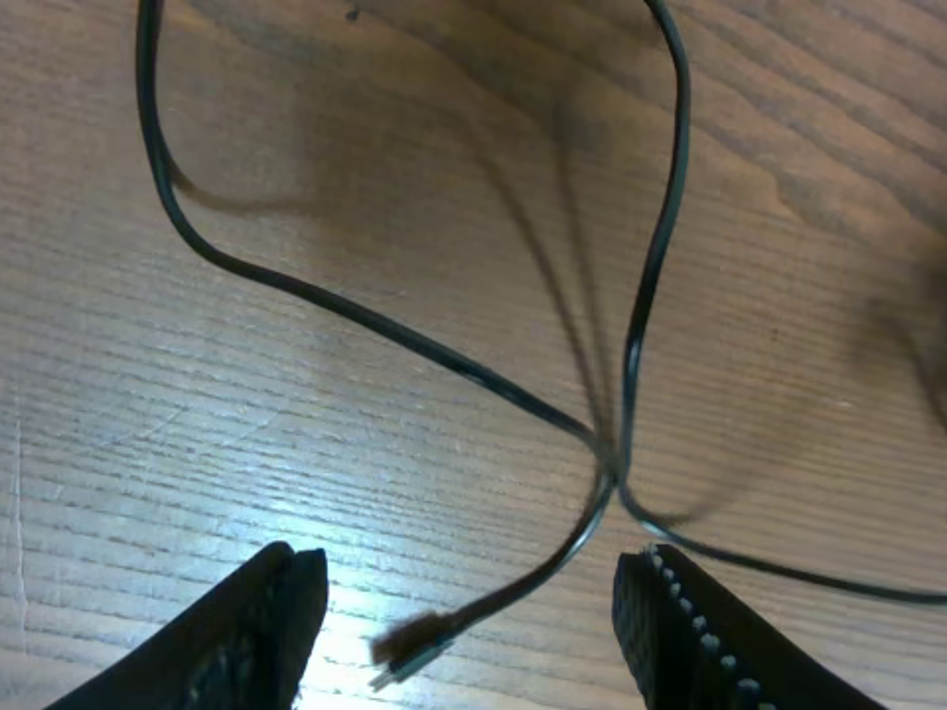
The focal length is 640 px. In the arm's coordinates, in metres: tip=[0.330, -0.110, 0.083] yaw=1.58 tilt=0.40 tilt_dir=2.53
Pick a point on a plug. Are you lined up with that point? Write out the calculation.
Plug: at (413, 643)
Spot straight below the gripper: (392, 430)
Offset right in the picture ~ 0.005 m
Offset up in the picture ~ -0.068 m
Picture right, in the arm's axes = (cos(yaw), sin(yaw)) = (cos(1.58), sin(1.58)) = (-0.009, 1.000)
Picture up, in the arm's axes = (-sin(yaw), cos(yaw)) = (-1.000, -0.009)
Move = offset right * picture right + offset up * picture up = 0.005 * (-0.009, 1.000) + (-0.068) * (-1.000, -0.009) = (0.068, 0.006) m
Goal = tip + move = (0.330, -0.110) + (0.068, 0.006) = (0.398, -0.104) m
Length of the move = sqrt(0.068**2 + 0.006**2) = 0.068 m
Lined up (within 0.02 m)? 0.068 >= 0.02, so no
